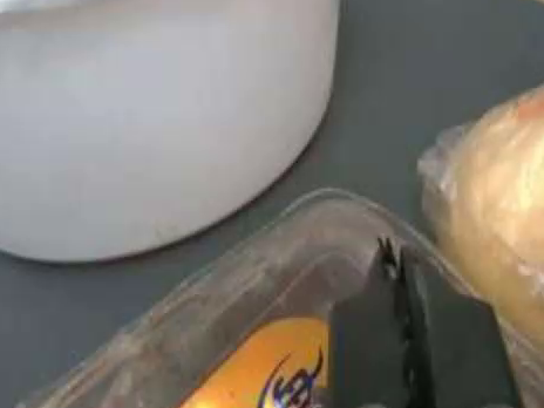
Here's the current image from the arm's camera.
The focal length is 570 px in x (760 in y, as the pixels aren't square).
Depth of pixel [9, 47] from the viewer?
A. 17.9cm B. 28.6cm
A
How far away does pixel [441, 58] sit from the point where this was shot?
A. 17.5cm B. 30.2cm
B
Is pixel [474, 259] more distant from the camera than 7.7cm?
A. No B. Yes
B
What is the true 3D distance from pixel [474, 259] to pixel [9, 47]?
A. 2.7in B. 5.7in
B
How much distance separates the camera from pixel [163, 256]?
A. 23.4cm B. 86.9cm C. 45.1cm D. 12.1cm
A
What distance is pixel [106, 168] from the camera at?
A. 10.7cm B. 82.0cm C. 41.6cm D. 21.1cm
D
